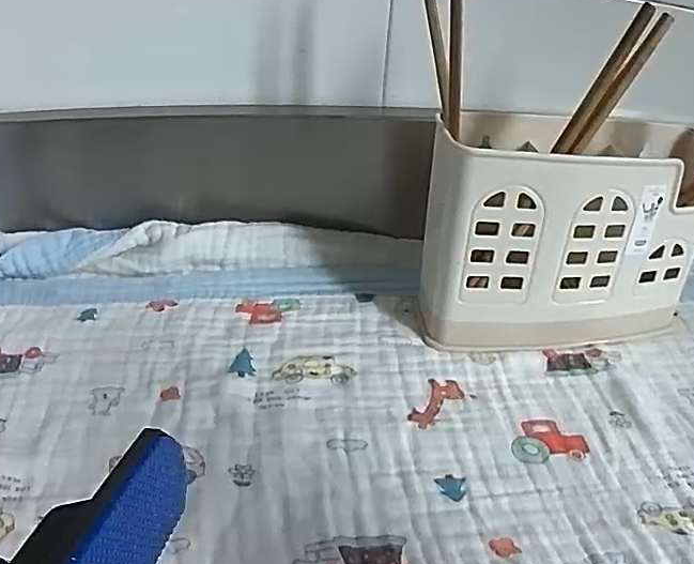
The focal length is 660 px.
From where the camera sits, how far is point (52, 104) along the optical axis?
0.466 metres

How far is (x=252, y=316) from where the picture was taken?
44.7cm

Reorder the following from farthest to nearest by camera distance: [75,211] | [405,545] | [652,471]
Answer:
[75,211] > [652,471] > [405,545]

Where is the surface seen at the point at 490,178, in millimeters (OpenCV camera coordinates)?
(79, -58, 359)

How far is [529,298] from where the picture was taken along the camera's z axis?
0.408 m

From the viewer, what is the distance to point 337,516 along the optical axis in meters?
0.310

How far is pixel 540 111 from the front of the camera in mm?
507

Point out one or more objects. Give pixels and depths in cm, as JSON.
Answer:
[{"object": "holder", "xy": [555, 244], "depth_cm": 38.5}]

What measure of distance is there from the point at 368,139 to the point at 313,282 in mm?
112

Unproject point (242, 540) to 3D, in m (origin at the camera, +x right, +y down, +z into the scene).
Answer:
(-0.052, 0.122, 0.294)

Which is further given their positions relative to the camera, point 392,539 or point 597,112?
point 597,112

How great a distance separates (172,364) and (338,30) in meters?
0.262

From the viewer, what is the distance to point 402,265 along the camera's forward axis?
50.2 centimetres

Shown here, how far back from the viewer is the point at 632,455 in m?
0.342

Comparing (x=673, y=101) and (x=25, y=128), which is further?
(x=673, y=101)

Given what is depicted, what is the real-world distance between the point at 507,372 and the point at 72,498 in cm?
26.9

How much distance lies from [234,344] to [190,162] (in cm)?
14.5

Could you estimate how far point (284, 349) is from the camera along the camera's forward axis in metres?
0.418
